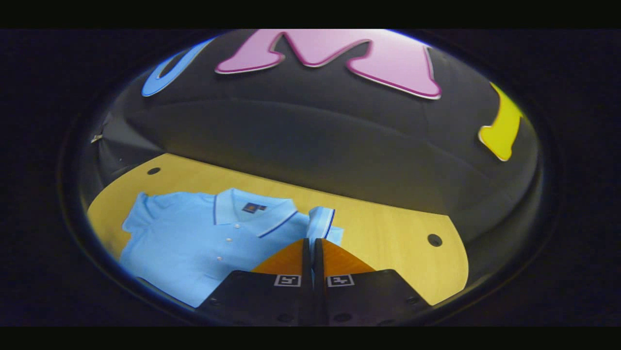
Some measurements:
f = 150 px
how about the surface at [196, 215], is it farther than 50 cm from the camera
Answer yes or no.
no
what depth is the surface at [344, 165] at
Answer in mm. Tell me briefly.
The camera is separated from the surface at [344, 165] by 306 mm.
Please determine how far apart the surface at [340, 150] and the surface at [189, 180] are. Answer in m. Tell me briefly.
The distance separating the surface at [340, 150] and the surface at [189, 180] is roughly 0.432 m.
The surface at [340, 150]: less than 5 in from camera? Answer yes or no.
no
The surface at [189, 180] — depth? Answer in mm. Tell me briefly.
The surface at [189, 180] sits 322 mm from the camera.
